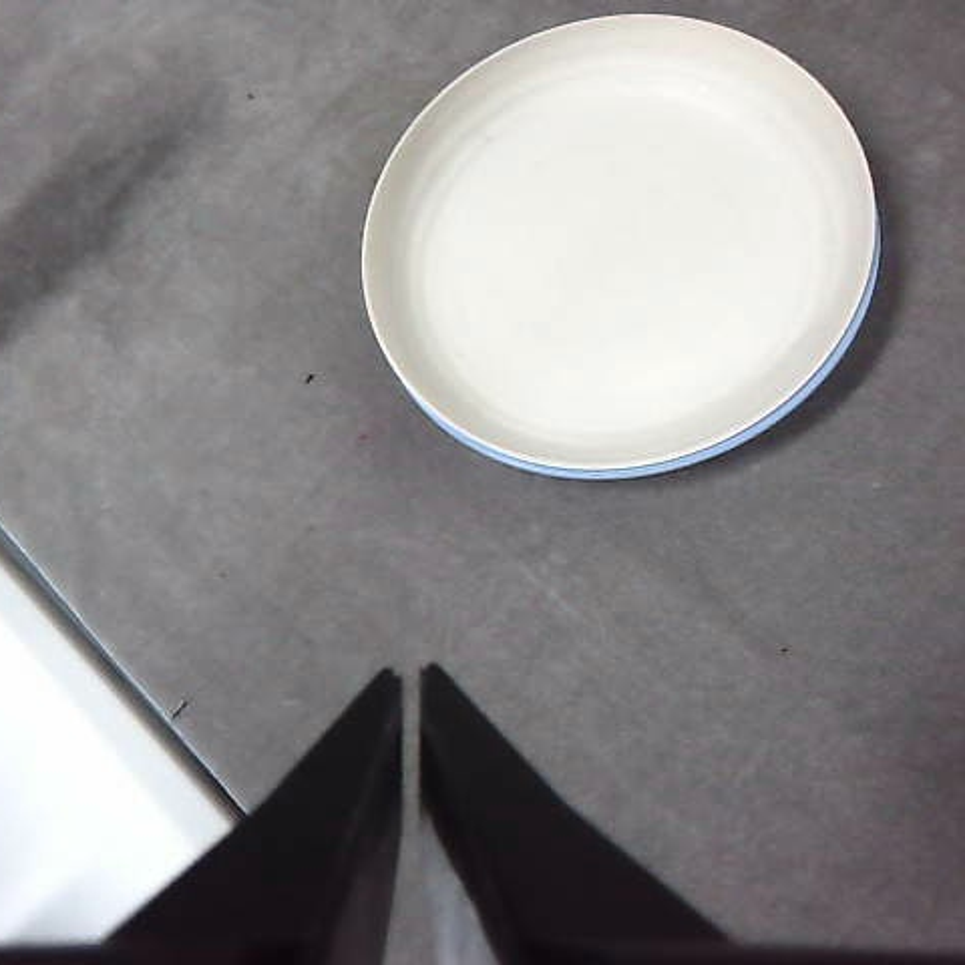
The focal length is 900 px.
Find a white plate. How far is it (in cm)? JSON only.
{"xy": [622, 242], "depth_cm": 39.0}
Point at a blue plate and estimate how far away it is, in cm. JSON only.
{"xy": [662, 461], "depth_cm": 33.7}
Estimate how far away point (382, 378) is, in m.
0.411
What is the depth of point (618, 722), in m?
0.330
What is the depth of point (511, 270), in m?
0.401
